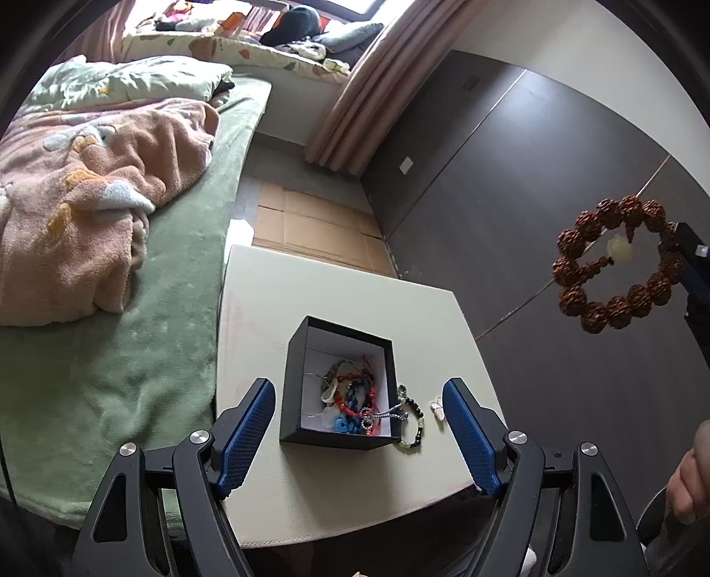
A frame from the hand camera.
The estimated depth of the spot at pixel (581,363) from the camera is 0.547 meters.
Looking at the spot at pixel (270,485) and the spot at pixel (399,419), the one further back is the spot at pixel (399,419).
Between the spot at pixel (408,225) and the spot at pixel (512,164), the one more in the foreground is the spot at pixel (512,164).
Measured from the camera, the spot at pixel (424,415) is 0.343 meters away.
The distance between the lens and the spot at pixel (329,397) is 0.276 meters.
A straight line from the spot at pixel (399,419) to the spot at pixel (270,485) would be 0.141 meters long.
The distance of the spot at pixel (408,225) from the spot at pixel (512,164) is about 0.617 meters.
